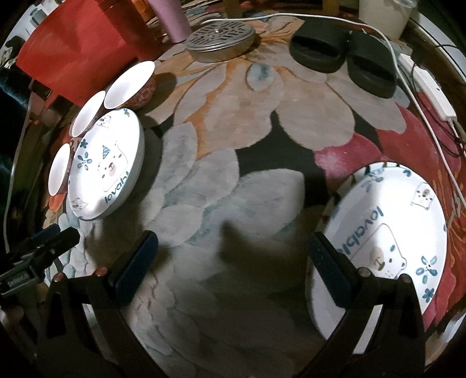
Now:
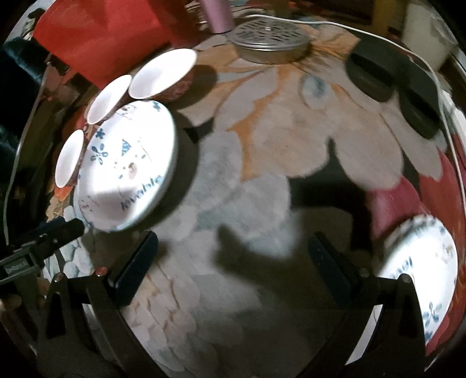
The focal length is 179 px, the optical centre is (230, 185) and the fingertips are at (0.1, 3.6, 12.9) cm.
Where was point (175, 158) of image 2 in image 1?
[141, 150]
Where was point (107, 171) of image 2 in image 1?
[92, 175]
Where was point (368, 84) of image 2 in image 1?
[312, 59]
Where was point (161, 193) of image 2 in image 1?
[133, 183]
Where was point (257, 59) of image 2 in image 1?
[209, 59]
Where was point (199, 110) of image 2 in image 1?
[162, 110]
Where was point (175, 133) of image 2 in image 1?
[141, 132]
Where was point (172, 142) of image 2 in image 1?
[138, 137]
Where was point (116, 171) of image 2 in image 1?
[99, 172]
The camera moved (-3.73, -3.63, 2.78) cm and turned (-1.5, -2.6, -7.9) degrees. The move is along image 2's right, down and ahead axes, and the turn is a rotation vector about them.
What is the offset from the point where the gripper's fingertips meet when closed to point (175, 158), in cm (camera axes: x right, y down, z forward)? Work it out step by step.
Same point in image 1: (141, 150)
Lens distortion: too large to triangulate
Estimated depth ≈ 17.9 cm
Right of the camera ≈ -5.7 cm
Down from the camera ≈ -2.7 cm
From the fingertips = (right, down, depth) − fingertips = (-5.7, -2.7, 17.9) − (0.1, 3.6, 12.9) = (-5.8, -6.3, 5.0) cm
Would the fingertips close on that exact spot? no
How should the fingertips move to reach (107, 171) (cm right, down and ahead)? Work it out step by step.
Same point in image 1: (92, 175)
Lens distortion: too large to triangulate
Estimated depth ≈ 22.8 cm
Right of the camera ≈ -18.7 cm
Down from the camera ≈ -2.0 cm
From the fingertips = (right, down, depth) − fingertips = (-18.7, -2.0, 22.8) − (0.1, 3.6, 12.9) = (-18.8, -5.6, 9.9) cm
Would the fingertips close on that exact spot? no
